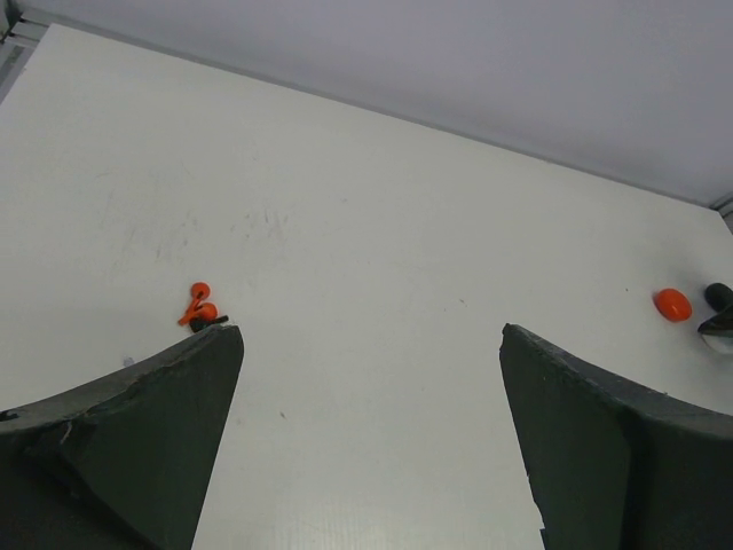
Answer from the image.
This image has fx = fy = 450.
Which has more distance from the camera: the surface at (214,347) or the surface at (628,267)? surface at (628,267)
What is the depth value of the surface at (60,351)? Measure in cm. Number only. 33.7
depth of the surface at (180,254)
Measure in cm. Number only. 41.2
Given 30 centimetres, is the surface at (231,50) nearer the camera than that? no
Camera-to-surface at (281,505) range? Measure in cm. Number only. 33.5
depth from camera for the surface at (385,44)
Measure in cm. Number only. 57.6
Tell me how far it is between the surface at (385,44) and the surface at (180,254). Measure in cm. Number only. 38.0
